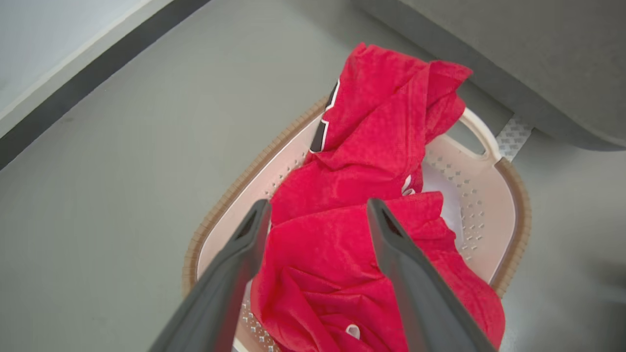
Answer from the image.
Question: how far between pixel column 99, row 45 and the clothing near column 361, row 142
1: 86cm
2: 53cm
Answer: 2

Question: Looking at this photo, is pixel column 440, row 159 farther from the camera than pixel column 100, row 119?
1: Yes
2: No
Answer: 2

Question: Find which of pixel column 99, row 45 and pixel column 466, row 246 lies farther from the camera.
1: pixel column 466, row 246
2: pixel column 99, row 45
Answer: 2

